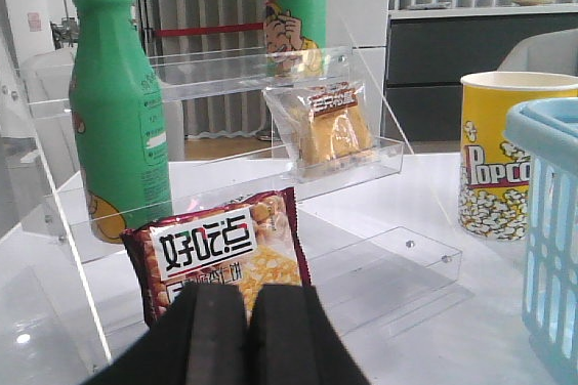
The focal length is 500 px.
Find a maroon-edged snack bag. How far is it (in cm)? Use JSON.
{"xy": [219, 255], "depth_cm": 36.6}
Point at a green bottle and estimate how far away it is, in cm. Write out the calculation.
Position in the image: (117, 116)
Edge pixels: (72, 117), (163, 105)
Apparent size = √((163 - 72)² + (117 - 105)²) = 92 px
Physical size ≈ 6.5 cm
Depth = focal length × physical size / apparent size = 500 × 6.5 / 92 = 35.3 cm
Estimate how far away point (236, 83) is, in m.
0.468
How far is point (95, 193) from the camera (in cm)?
37.2
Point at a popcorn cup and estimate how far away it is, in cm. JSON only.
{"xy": [501, 152], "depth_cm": 53.9}
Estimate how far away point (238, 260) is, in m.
0.374
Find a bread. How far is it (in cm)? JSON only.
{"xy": [327, 126], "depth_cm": 47.9}
